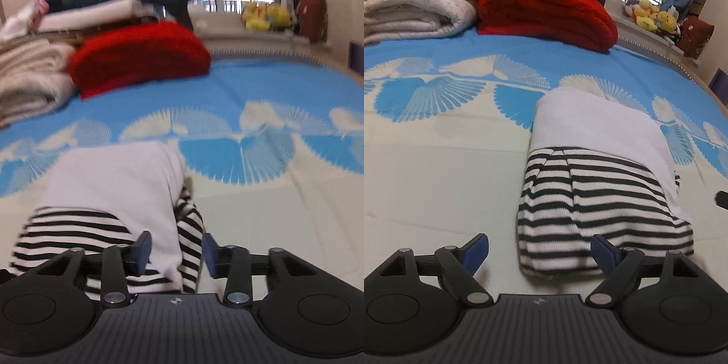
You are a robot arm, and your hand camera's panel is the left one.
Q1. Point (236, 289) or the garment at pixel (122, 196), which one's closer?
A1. Point (236, 289).

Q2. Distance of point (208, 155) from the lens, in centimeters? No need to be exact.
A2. 42 cm.

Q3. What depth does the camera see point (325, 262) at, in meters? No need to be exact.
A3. 0.23 m.

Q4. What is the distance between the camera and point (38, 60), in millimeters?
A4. 663 mm.

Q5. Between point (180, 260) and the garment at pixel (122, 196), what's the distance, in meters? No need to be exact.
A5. 0.11 m.

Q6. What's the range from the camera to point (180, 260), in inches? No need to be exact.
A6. 9 in.

